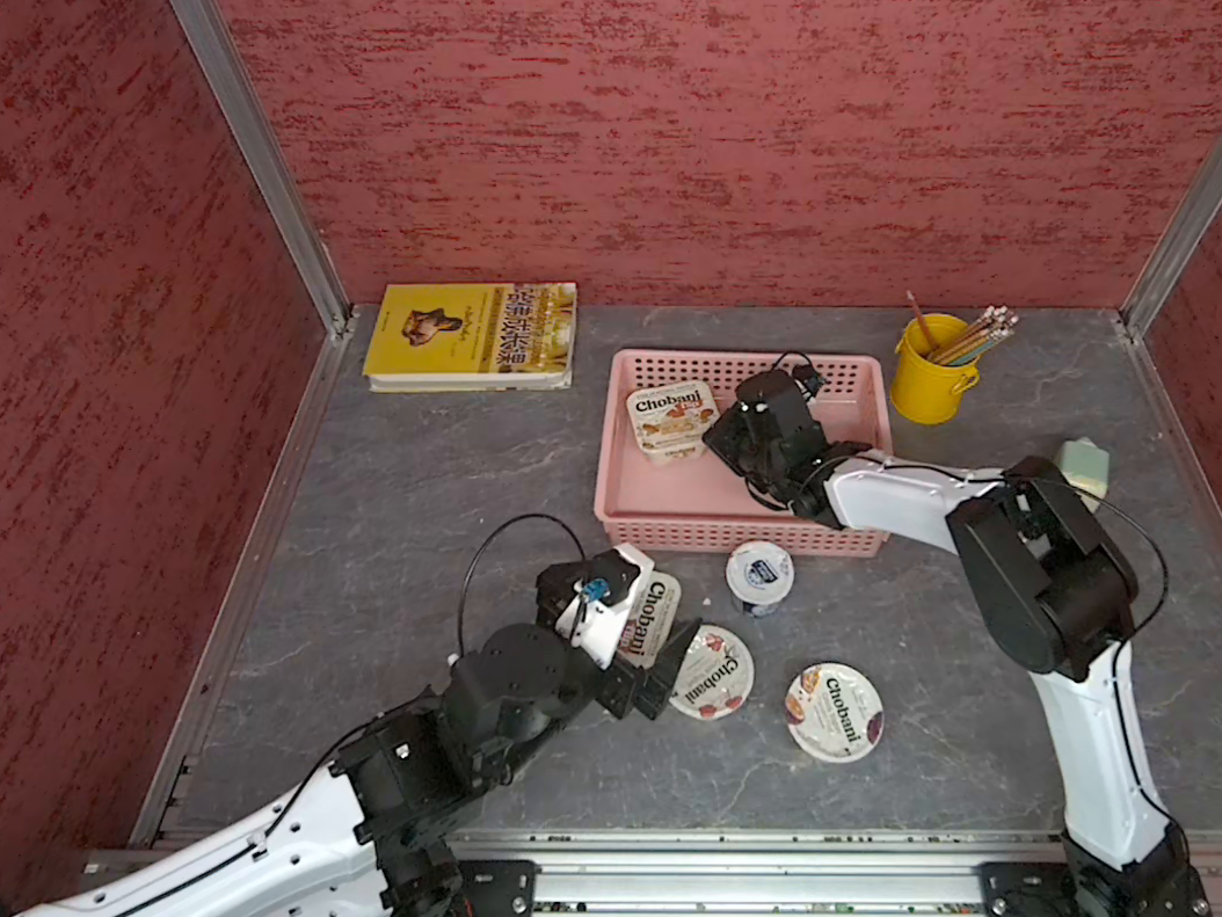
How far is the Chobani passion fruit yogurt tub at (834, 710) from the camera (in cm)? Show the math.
Actual size ~ 9.9 cm
Opposite edges: (798, 745), (869, 674)
Apparent size = sqrt((869 - 798)**2 + (745 - 674)**2) = 100 px
Focal length ~ 840 px
Distance = focal length * actual size / apparent size = 840 * 9.9 / 100 = 83.2 cm
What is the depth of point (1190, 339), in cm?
115.3
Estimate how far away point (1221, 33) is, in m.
0.943
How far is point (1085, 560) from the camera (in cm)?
58.7
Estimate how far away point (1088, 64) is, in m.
0.969
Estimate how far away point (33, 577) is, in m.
0.709
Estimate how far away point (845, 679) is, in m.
0.839
